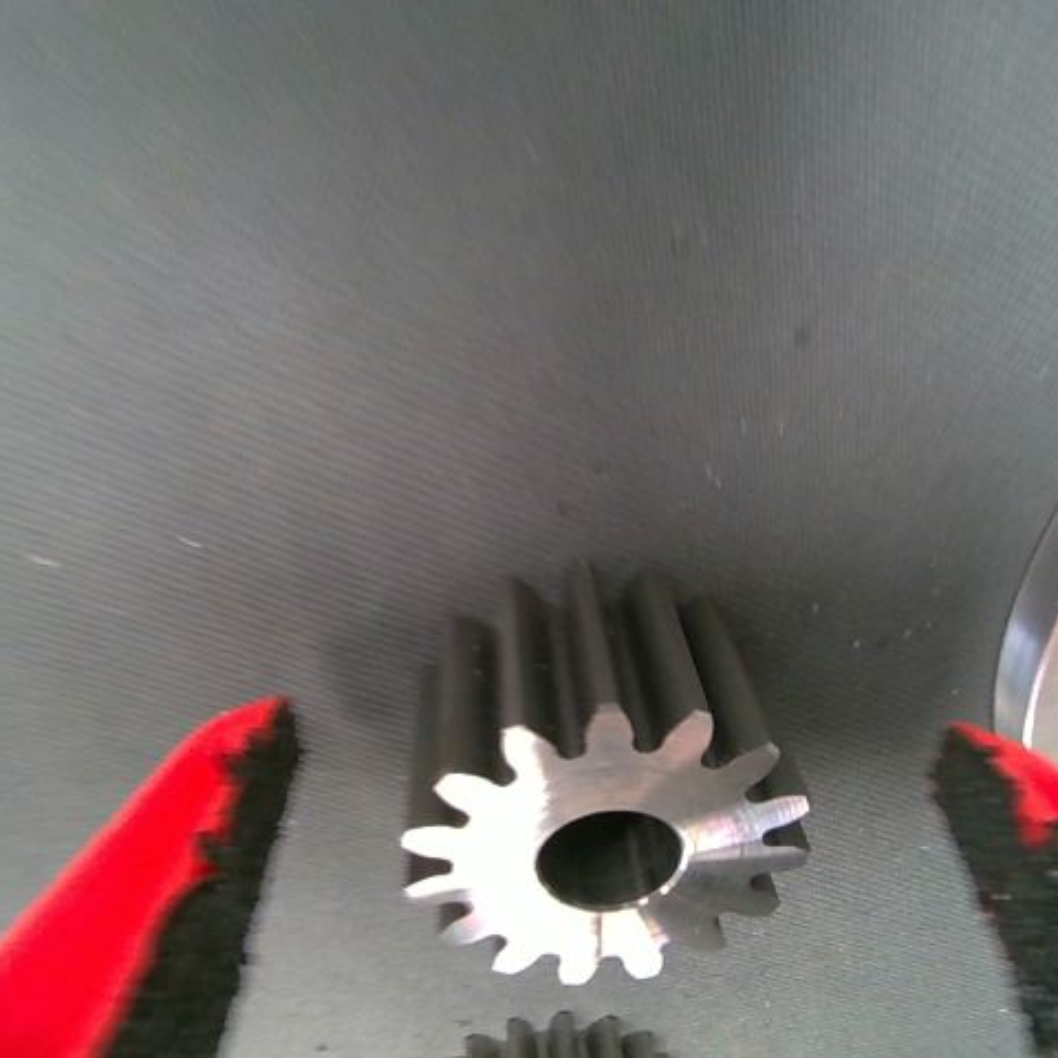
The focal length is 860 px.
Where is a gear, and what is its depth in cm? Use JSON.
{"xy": [620, 803], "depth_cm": 8.0}
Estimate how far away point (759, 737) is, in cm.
7.9
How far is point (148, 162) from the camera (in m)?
0.072
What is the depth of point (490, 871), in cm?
8.4
